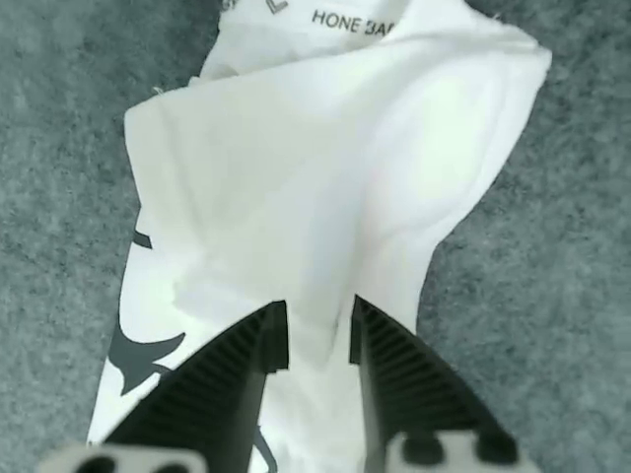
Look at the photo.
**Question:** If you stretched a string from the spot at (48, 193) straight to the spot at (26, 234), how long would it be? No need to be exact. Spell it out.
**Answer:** two centimetres

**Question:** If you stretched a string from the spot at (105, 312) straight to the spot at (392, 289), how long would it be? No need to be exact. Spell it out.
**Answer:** twelve centimetres

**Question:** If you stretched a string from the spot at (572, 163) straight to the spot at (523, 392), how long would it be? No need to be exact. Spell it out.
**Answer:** eight centimetres

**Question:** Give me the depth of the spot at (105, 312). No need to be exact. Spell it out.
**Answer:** eighteen centimetres

